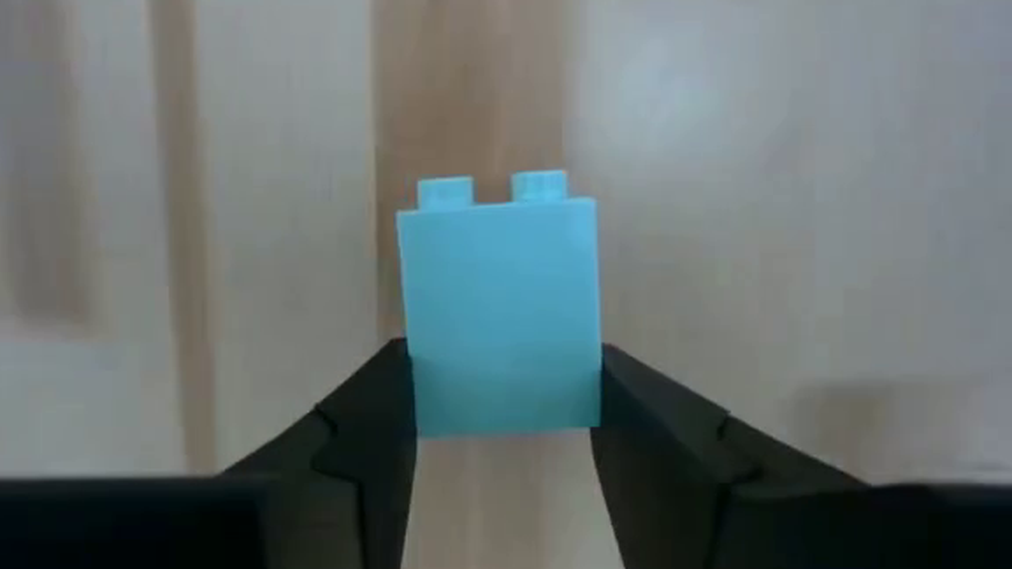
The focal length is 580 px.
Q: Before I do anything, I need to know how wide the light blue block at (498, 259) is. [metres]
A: 0.030 m
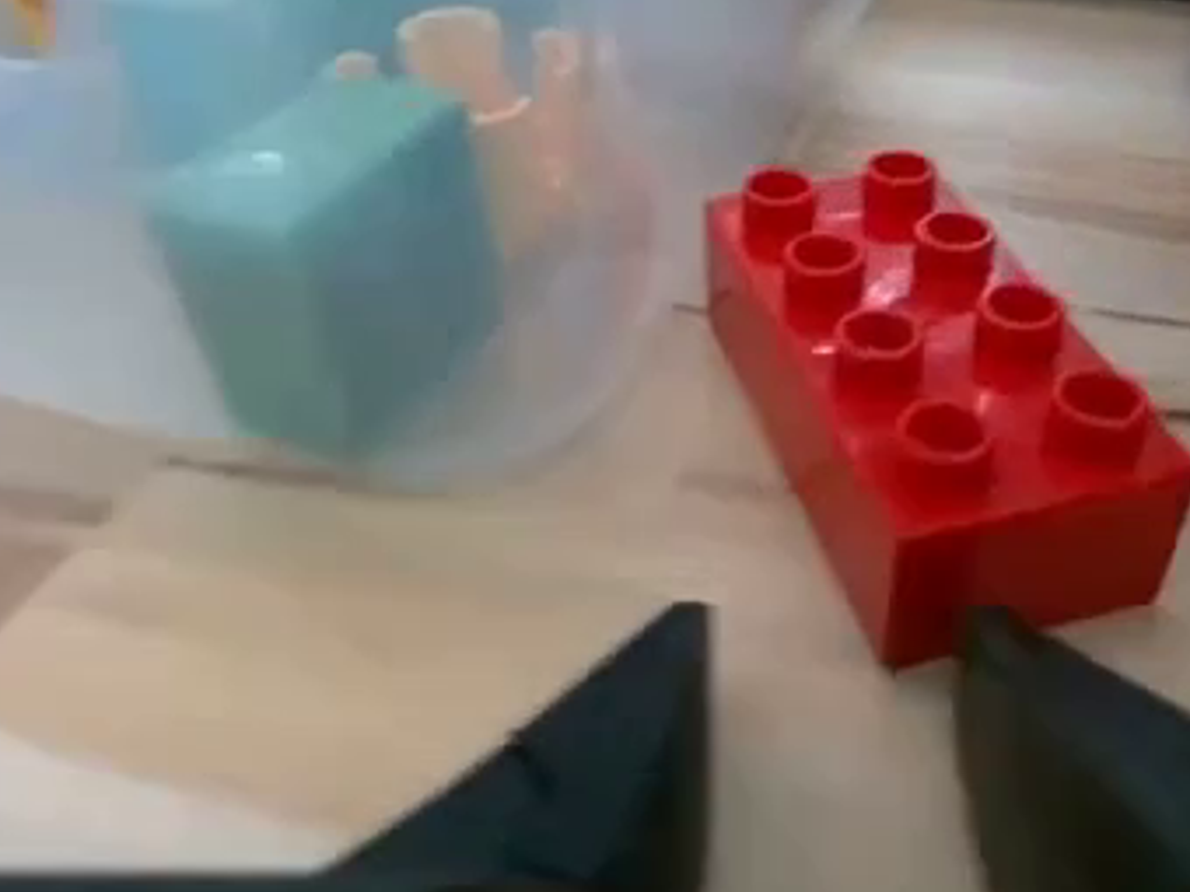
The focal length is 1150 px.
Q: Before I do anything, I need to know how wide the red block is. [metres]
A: 0.031 m
